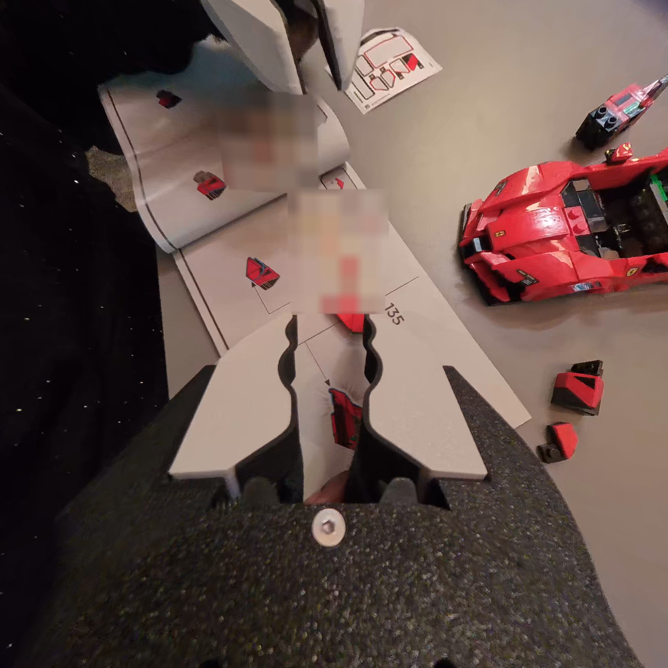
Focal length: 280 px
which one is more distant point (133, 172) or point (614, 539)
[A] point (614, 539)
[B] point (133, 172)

B

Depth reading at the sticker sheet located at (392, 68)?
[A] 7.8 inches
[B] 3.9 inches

A

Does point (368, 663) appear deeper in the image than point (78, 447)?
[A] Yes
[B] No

B

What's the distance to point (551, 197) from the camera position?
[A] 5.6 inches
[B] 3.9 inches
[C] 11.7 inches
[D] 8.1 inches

A

